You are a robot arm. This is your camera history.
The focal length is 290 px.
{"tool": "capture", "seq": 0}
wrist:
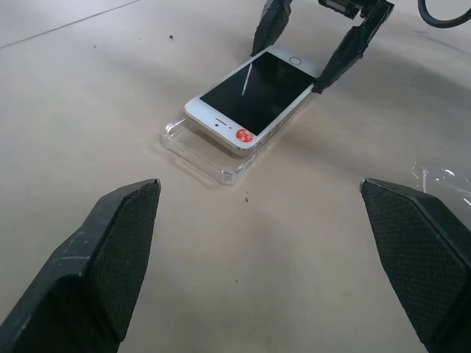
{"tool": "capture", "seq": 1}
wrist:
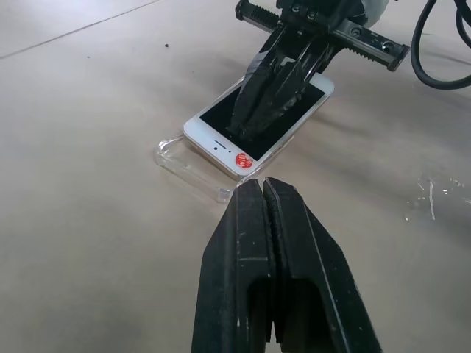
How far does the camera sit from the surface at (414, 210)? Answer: 18.3 cm
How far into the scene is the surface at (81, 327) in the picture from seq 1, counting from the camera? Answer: 12.4 cm
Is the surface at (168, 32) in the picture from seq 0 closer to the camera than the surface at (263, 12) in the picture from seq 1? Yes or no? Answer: No
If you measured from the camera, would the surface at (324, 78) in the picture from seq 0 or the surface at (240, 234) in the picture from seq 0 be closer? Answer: The surface at (240, 234) in the picture from seq 0
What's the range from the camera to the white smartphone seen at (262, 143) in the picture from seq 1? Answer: 19.1 cm
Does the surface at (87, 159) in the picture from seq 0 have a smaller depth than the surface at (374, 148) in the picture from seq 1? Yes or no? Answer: Yes
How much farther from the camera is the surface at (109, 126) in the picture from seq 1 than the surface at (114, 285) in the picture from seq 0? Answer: 13.5 cm
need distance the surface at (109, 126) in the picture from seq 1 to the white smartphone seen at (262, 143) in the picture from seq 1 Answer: 10.6 cm
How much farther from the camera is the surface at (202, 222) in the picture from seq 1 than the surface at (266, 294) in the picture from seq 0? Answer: 2.6 cm
